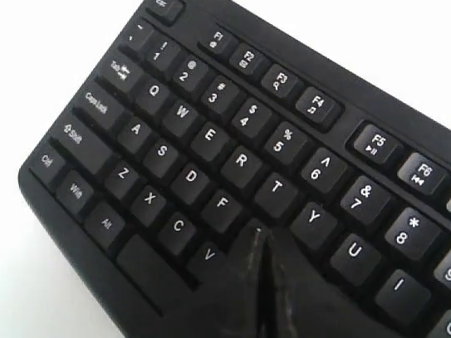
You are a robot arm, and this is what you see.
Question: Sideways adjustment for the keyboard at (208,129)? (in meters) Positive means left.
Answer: 0.023

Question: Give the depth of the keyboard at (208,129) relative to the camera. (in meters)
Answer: 0.177

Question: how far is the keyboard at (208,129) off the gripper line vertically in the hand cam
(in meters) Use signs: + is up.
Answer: 0.026

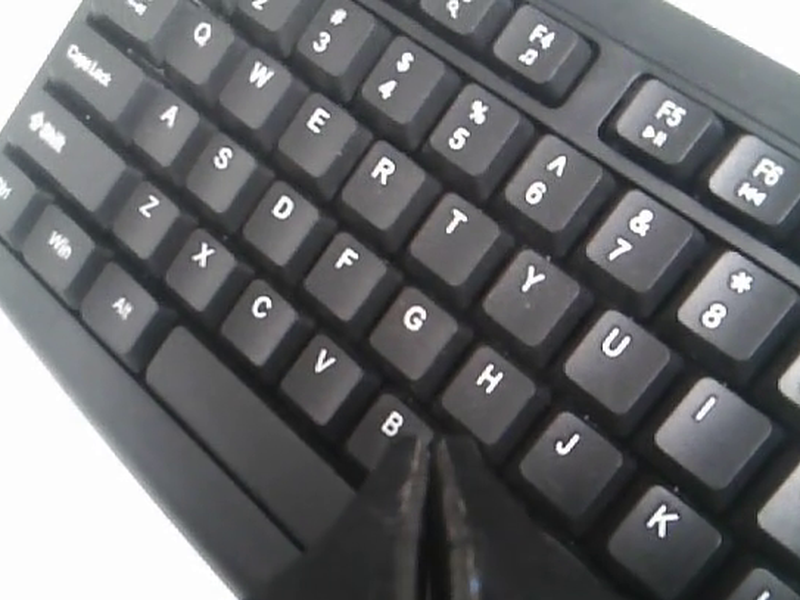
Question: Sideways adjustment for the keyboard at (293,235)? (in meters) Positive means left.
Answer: 0.028

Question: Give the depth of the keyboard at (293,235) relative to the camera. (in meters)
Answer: 0.152

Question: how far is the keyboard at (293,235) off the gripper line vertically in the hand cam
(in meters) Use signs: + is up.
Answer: 0.038

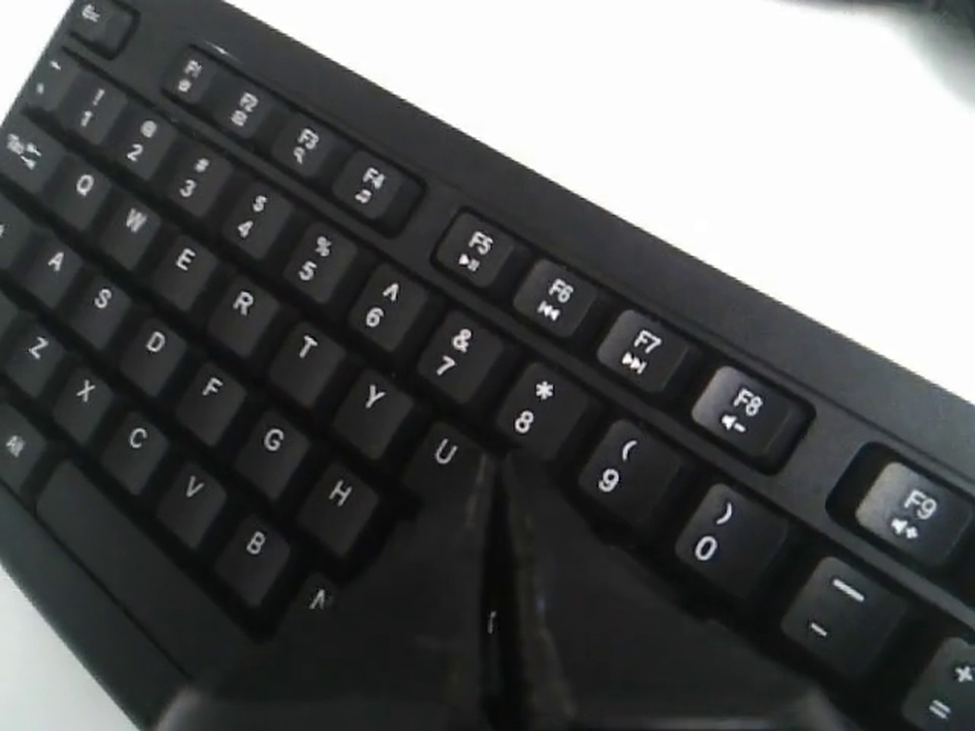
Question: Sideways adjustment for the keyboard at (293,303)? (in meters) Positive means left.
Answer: 0.042

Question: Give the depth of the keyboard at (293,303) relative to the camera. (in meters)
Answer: 0.161

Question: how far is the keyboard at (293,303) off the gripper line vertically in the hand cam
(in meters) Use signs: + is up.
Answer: 0.024

